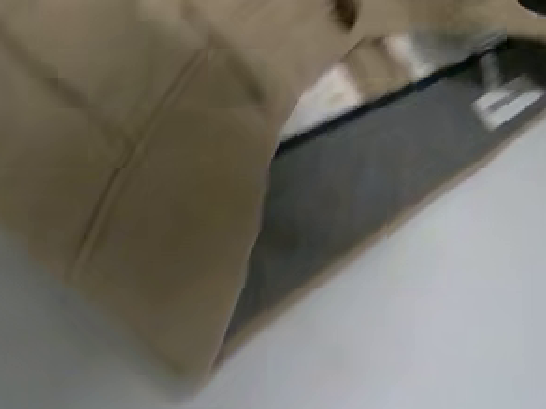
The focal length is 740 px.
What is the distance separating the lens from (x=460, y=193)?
324mm

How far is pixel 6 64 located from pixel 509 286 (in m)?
0.223

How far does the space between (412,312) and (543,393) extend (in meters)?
0.076

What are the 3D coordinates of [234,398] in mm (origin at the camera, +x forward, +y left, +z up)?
(203, 10, -52)

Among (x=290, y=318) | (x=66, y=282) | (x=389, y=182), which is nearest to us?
(x=66, y=282)

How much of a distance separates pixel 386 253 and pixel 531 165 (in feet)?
0.497

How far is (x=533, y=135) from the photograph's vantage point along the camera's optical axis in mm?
406

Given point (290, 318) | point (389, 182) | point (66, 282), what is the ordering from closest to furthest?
1. point (66, 282)
2. point (290, 318)
3. point (389, 182)

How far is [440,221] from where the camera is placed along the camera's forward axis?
30.6 centimetres

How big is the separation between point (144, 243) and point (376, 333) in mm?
90

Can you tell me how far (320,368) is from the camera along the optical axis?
0.228 metres

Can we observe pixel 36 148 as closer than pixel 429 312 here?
Yes

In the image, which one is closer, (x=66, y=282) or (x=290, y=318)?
(x=66, y=282)

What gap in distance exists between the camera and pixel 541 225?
36.3 cm

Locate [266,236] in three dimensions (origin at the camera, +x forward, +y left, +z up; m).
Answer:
(0.233, 0.002, -0.010)

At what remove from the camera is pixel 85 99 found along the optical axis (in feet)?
0.692

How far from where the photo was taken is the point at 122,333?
7.45 inches

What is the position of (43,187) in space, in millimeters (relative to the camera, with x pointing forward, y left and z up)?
(192, 60, 5)

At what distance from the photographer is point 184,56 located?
23.9 centimetres

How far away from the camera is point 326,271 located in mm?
246

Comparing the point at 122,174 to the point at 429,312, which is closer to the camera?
the point at 122,174

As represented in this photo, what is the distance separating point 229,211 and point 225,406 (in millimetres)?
57
